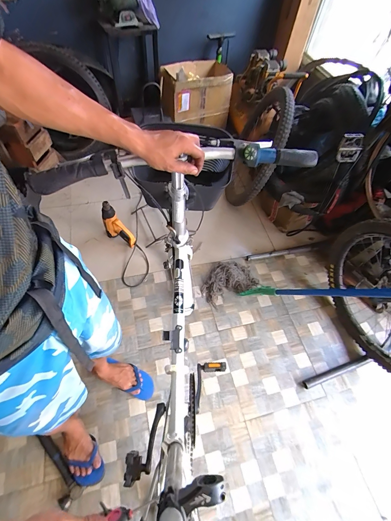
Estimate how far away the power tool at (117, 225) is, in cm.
144.3
